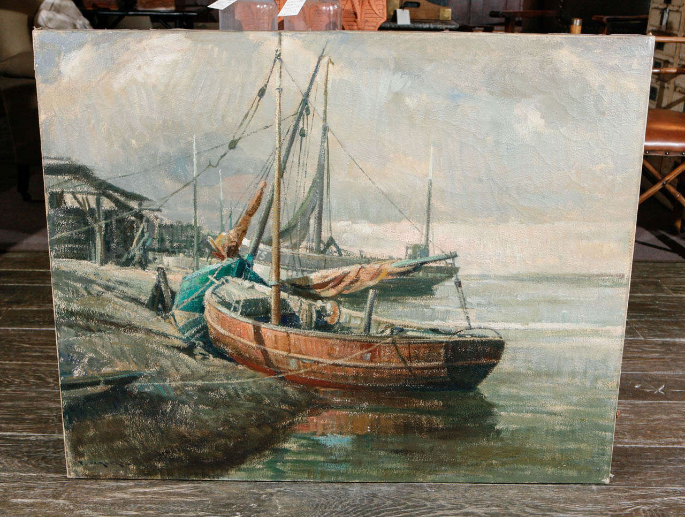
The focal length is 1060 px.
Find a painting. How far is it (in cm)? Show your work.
Location: (341, 251)
Endpoints: (53, 246), (629, 256)
Span in pixels = √((629 − 53)² + (256 − 246)²) = 576 px
Real span ≈ 75.0 cm
Distance from the camera = focal length × real span / span in pixels = 1060 × 75.0 / 576 = 138.0 cm
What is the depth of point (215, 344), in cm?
141.4
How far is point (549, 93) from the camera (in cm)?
131.9
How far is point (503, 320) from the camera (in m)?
1.39
